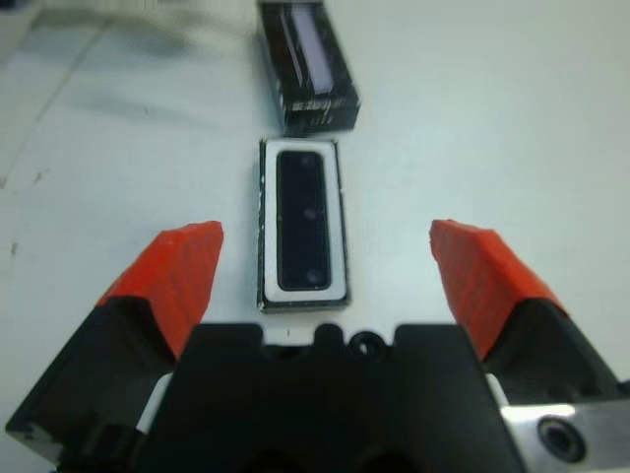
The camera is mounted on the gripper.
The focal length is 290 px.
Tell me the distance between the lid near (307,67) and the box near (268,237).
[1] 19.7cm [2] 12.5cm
[2] 12.5cm
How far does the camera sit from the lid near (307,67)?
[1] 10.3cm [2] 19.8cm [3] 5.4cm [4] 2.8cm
[2] 19.8cm
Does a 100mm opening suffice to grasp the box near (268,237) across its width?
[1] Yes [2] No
[1] Yes
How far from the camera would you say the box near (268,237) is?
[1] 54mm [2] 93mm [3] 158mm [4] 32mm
[3] 158mm
